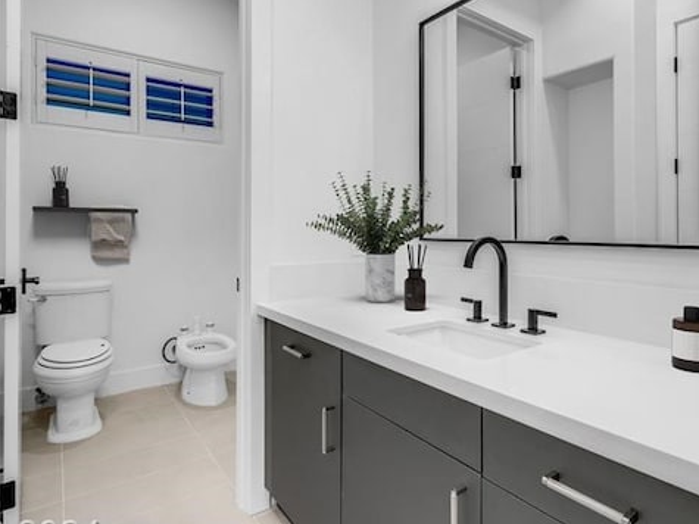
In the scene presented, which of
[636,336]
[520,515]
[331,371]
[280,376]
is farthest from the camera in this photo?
[280,376]

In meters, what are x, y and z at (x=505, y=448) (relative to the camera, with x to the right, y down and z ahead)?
(0.29, 0.34, 0.80)

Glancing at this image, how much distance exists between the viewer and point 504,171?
151 cm

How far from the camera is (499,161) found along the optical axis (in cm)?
153

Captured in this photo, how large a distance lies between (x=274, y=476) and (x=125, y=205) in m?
2.15

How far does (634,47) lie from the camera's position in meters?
1.10

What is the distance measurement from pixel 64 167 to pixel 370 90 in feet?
6.62

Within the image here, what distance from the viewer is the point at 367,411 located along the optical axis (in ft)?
3.90

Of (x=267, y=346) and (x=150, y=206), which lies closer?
(x=267, y=346)

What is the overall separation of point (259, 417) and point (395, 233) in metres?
0.93

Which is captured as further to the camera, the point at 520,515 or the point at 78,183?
the point at 78,183

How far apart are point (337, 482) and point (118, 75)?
9.60 feet

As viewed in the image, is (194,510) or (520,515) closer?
(520,515)

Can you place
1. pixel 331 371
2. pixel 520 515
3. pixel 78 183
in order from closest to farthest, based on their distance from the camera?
pixel 520 515
pixel 331 371
pixel 78 183

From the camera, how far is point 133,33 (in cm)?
306

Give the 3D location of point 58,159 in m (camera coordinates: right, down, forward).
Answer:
(-1.76, -0.63, 2.88)

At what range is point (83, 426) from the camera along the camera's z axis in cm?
257

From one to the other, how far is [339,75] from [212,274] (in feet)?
6.34

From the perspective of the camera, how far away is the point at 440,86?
1.75 metres

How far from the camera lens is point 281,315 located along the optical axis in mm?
1616

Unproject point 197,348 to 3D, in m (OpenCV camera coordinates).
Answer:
(-0.96, 0.55, 2.99)

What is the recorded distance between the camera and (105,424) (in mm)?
2700

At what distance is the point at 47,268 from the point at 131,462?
135cm
